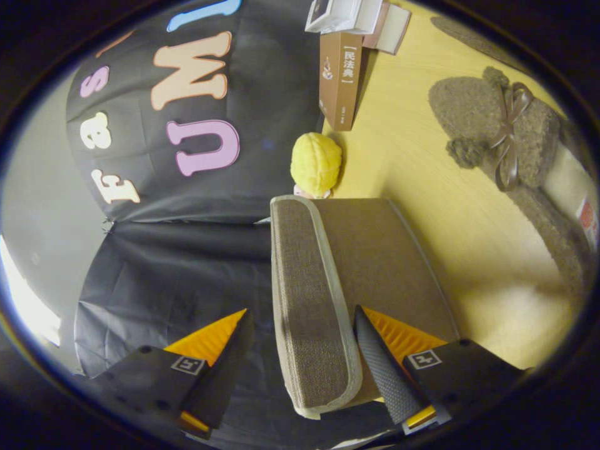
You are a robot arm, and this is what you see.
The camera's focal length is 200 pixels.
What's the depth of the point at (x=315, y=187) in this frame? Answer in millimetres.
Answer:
474
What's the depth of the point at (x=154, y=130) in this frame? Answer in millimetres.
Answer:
621
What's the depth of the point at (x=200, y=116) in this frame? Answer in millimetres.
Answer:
633
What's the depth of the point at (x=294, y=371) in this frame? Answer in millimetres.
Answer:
102
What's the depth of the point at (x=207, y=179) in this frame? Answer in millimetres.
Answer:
907
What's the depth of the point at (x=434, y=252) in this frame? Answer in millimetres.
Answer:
208
